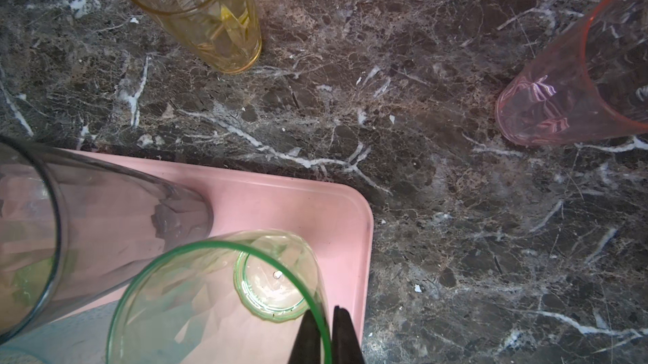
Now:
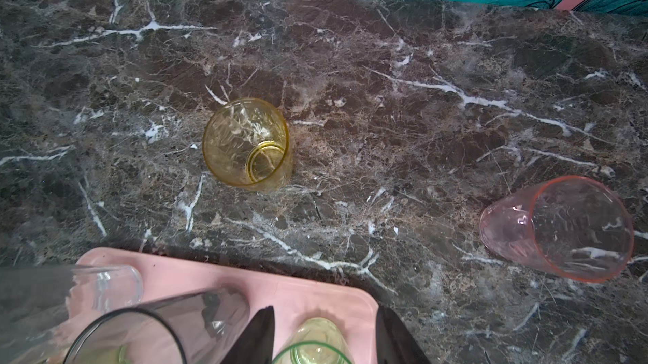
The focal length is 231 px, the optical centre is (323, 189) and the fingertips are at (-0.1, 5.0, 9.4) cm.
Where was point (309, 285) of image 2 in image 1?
[285, 185]
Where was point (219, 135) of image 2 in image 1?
out of view
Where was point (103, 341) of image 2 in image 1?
out of view
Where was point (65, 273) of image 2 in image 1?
out of view
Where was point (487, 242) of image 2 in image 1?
[505, 128]
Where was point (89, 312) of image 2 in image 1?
out of view
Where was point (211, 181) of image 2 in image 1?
[158, 65]
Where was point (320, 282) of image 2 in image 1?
[298, 179]
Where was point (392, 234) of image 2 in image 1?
[387, 123]
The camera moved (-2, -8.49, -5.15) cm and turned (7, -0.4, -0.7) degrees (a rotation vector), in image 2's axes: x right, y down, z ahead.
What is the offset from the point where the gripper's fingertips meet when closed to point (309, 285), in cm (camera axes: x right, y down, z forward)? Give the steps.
Match in image 1: (285, 185)
Lens distortion: small, but non-square pixels can throw off triangulation
Depth ≈ 27.7 cm
Right of the camera ≈ -1.6 cm
Down from the camera ≈ 10.8 cm
From the fingertips = (right, down, depth) − fingertips = (-1.6, 10.8, 27.7) − (-0.1, 5.0, 9.4) = (-1.5, 5.8, 18.3) cm
Between the fingers? no
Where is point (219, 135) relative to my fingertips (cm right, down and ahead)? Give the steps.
Match in image 1: out of view, so can't triangulate
Depth ≈ 23.7 cm
Right of the camera ≈ -10.7 cm
Down from the camera ≈ -5.2 cm
From the fingertips = (right, down, depth) − fingertips = (-10.7, -5.2, 23.7) − (-0.1, 5.0, 9.4) = (-10.6, -10.2, 14.3) cm
Between the fingers? no
